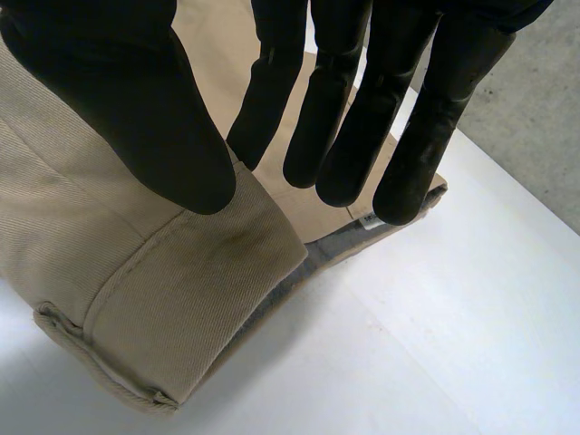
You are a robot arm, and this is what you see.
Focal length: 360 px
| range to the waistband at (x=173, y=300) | 12.4 cm |
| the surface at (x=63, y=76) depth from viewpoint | 5.8 cm |
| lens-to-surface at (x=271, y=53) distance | 13.5 cm |
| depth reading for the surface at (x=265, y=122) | 14.1 cm |
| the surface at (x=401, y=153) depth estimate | 11.4 cm |
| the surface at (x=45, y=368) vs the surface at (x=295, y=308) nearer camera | The surface at (x=45, y=368) |
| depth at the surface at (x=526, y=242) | 44.8 cm |
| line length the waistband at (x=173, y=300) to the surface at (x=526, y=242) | 47.2 cm |
